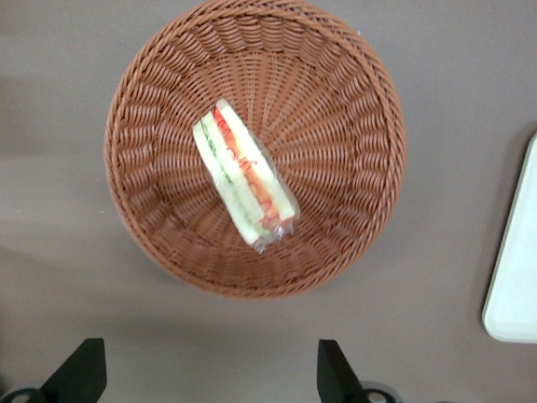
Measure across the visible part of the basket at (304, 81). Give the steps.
Physical size ~ 28.6 cm
Edges: (105, 149), (405, 149)
Size in pixels = 405 - 105 = 300 px
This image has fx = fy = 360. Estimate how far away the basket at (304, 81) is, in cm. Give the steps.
Distance from the camera = focal length * physical size / size in pixels = 360 * 28.6 / 300 = 34.3 cm
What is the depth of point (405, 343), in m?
0.46
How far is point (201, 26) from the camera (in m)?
0.32
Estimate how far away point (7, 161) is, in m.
0.42
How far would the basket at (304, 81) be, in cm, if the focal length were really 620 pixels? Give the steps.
Distance from the camera = focal length * physical size / size in pixels = 620 * 28.6 / 300 = 59.1 cm
